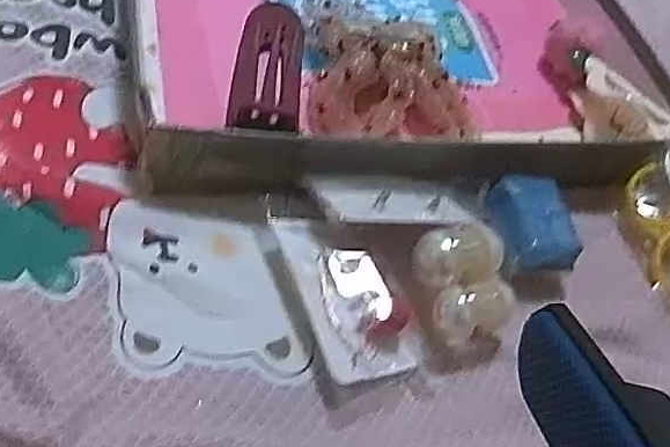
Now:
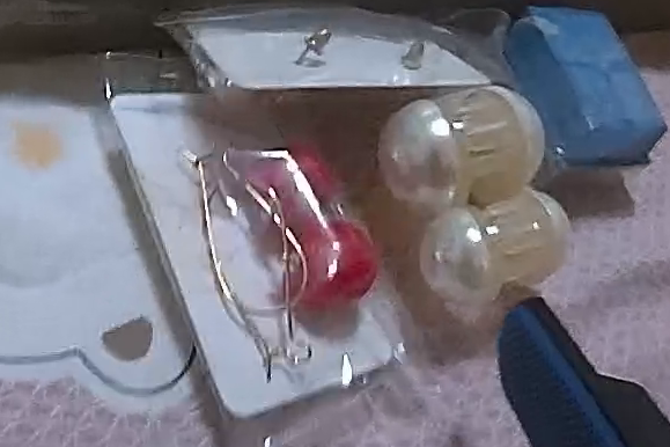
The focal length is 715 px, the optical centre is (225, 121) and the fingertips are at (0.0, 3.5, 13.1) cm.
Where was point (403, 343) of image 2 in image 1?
[421, 356]
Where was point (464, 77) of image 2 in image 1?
[460, 217]
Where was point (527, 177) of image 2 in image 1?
[492, 272]
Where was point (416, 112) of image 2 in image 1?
[433, 236]
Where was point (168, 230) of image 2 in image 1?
[305, 294]
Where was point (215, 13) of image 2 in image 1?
[325, 177]
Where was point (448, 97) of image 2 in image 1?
[451, 228]
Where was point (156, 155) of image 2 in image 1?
[297, 254]
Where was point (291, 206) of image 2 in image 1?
[366, 284]
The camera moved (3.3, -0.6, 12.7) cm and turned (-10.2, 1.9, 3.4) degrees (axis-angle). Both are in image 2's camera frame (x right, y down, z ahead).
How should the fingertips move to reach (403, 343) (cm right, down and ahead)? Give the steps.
Match in image 1: (421, 356)
Lens distortion: too large to triangulate
Depth by eye ≈ 13.9 cm
Right of the camera ≈ 3.7 cm
Down from the camera ≈ 4.6 cm
From the fingertips = (right, down, depth) − fingertips = (3.7, 4.6, 13.9) − (0.0, 3.5, 13.1) = (3.7, 1.1, 0.8) cm
Between the fingers? maybe
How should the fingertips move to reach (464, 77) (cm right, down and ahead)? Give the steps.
Match in image 1: (460, 217)
Lens distortion: too large to triangulate
Depth by eye ≈ 15.4 cm
Right of the camera ≈ 5.4 cm
Down from the camera ≈ -1.0 cm
From the fingertips = (right, down, depth) − fingertips = (5.4, -1.0, 15.4) − (0.0, 3.5, 13.1) = (5.4, -4.5, 2.3) cm
Between the fingers? no
